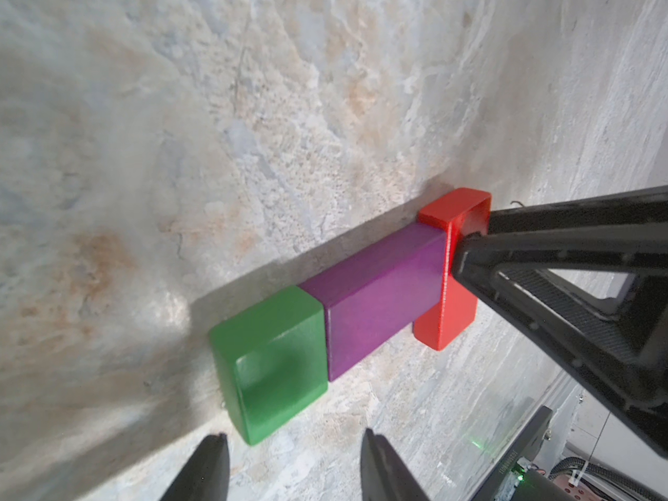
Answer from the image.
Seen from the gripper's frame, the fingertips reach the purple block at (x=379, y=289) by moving 2.5 centimetres to the right, 2.9 centimetres up and 2.7 centimetres forward.
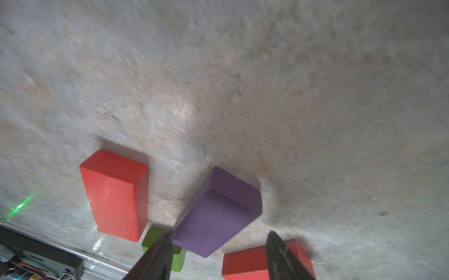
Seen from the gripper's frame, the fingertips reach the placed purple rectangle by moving 0.3 centimetres to the right, 2.9 centimetres up and 0.5 centimetres back.
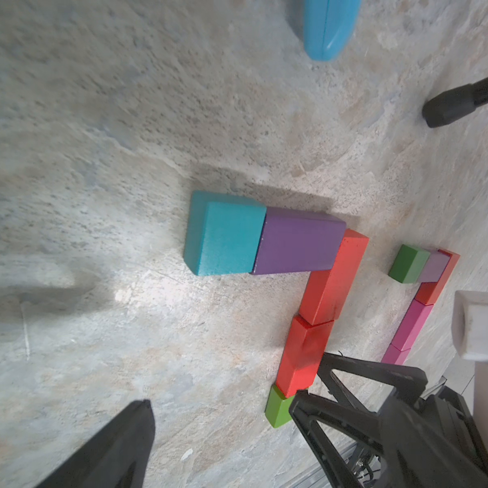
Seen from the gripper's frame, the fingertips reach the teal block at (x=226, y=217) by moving 1.7 centimetres to the left, 5.2 centimetres up and 3.9 centimetres forward.
